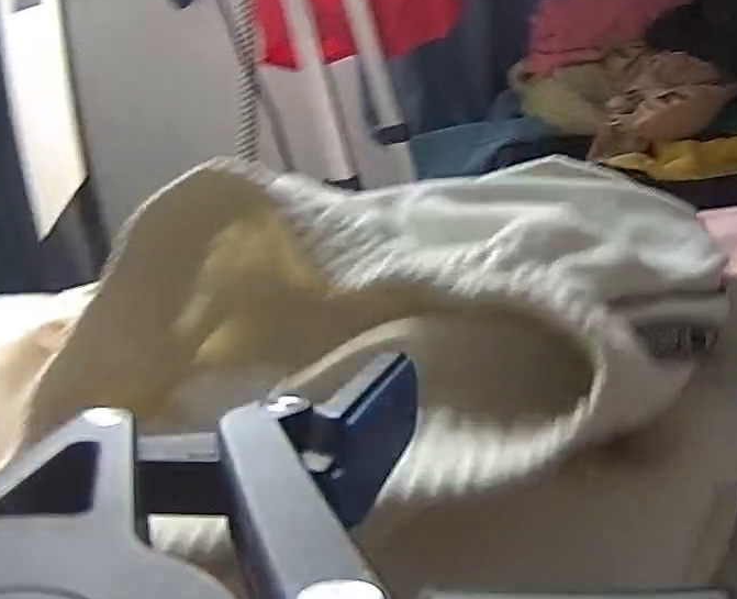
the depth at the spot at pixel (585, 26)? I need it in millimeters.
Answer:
1150
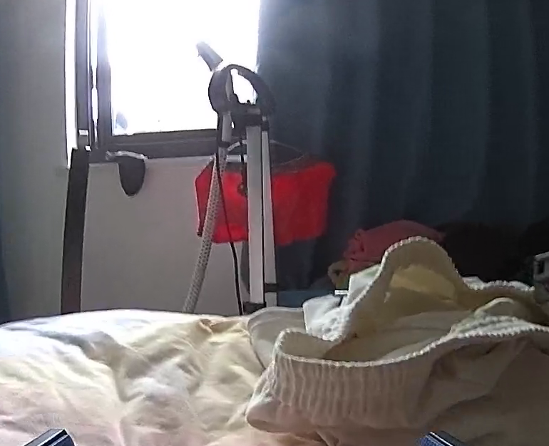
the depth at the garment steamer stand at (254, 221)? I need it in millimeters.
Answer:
1164
